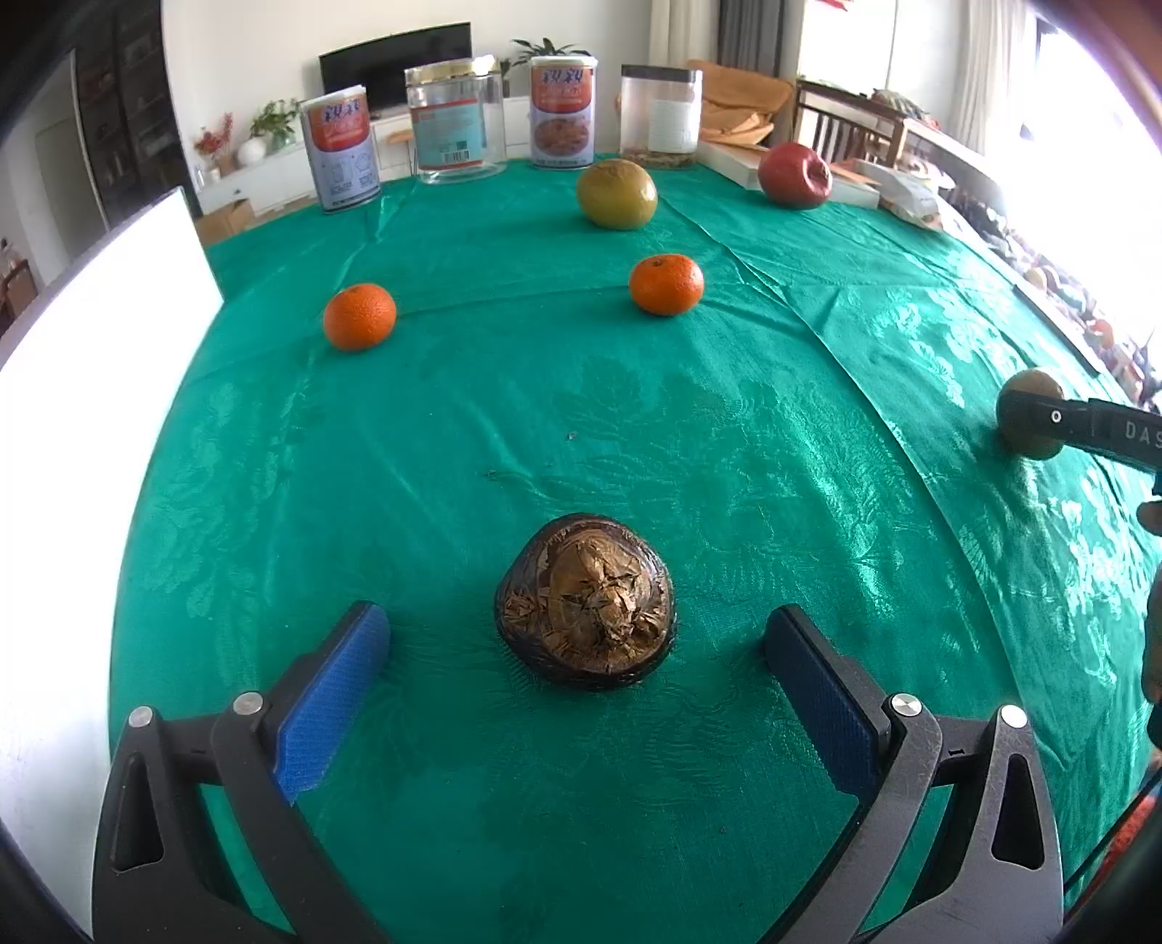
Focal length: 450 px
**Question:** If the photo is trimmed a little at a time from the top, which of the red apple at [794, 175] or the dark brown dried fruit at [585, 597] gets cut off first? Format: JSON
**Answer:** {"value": "the red apple"}

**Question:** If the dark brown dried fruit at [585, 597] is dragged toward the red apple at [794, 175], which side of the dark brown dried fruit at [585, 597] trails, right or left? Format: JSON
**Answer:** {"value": "left"}

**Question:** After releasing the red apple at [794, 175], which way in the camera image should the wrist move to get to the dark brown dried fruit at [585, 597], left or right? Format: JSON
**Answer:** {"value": "left"}

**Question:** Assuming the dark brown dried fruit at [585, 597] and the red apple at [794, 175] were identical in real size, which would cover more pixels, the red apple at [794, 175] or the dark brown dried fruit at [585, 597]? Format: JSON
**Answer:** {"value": "the dark brown dried fruit"}

